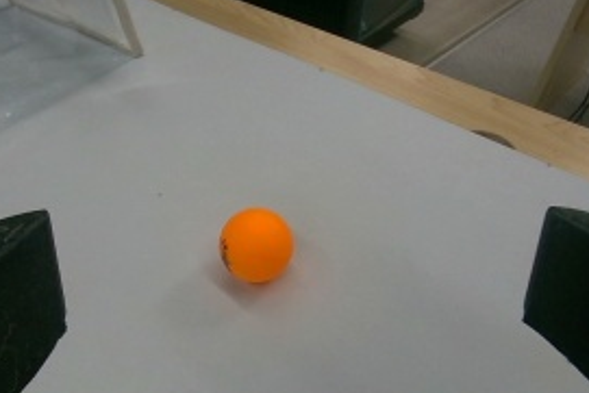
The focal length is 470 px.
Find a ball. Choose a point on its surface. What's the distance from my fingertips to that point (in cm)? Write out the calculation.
Where the fingertips would meet: pixel (297, 261), depth ≈ 11.2 cm
Ball: pixel (257, 244), depth ≈ 24.0 cm
Forward = object depth − fingertip depth = 24.0 − 11.2 = 12.8 cm
Right of the fingertips ≈ -1.0 cm
Down from the fingertips ≈ -0.1 cm
Total distance = √(forward² + right² + down²) = √(12.8² + (-1.0)² + (-0.1)²) = 12.8 cm
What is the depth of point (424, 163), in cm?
33.2
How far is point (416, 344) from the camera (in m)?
0.234
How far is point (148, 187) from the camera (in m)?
0.317
